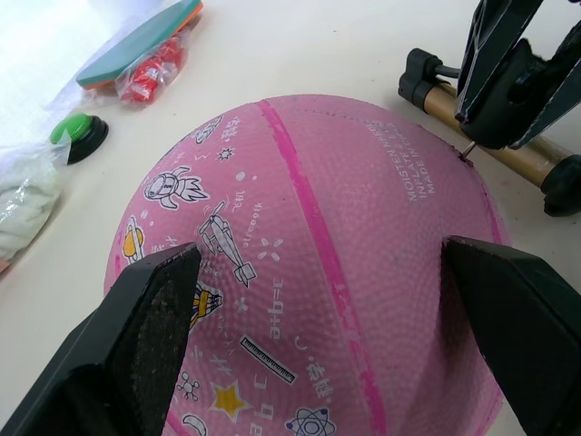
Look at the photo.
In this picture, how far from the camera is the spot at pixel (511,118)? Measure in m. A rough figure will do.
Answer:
0.11 m
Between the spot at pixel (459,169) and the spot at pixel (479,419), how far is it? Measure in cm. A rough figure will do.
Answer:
7 cm
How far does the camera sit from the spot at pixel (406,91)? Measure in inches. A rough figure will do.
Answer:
12 in
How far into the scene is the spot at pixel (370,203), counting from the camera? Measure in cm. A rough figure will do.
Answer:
10 cm
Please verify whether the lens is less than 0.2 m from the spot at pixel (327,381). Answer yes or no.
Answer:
yes
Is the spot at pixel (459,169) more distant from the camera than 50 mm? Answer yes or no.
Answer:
yes
